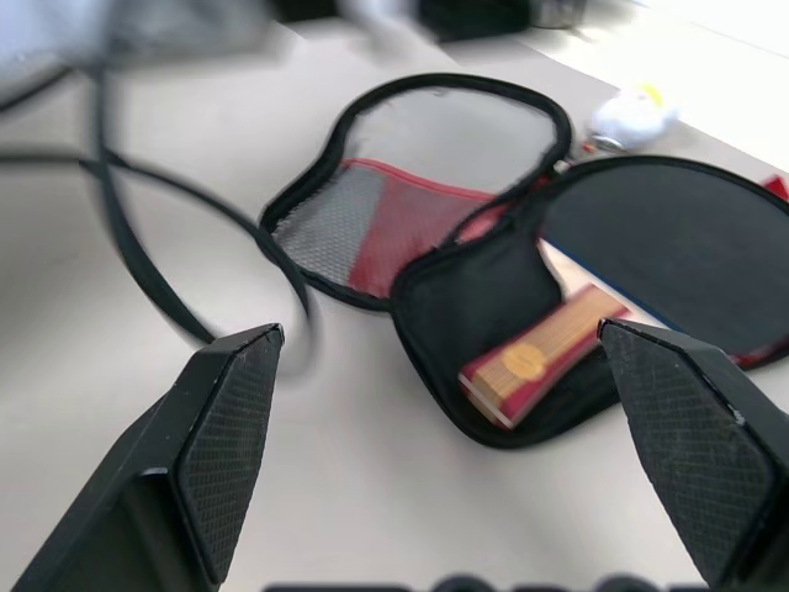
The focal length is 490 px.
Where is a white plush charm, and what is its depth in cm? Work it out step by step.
Location: (636, 116)
Opposite edges: (591, 153), (662, 95)
Size in the image = sqrt((662 - 591)^2 + (153 - 95)^2) = 92 px
Real size: about 6.8 cm
Distance from the camera = focal length * real size / size in the image = 490 * 6.8 / 92 = 36.2 cm
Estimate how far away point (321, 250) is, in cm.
30.3
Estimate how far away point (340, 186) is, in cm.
34.4
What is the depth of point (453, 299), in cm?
27.2
